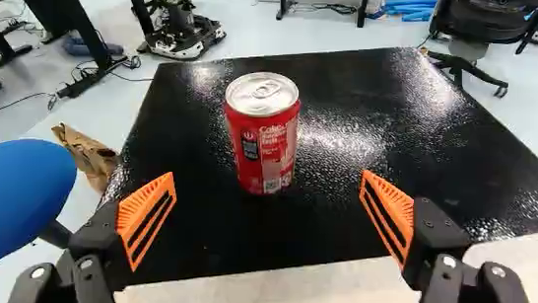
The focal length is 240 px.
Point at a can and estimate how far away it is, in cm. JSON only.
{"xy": [263, 137], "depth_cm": 17.4}
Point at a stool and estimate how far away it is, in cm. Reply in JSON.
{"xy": [0, 206], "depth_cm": 44.8}
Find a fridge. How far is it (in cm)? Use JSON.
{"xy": [341, 102], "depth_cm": 32.7}
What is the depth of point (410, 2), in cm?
255.4
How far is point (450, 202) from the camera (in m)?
0.219
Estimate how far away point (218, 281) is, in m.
0.177
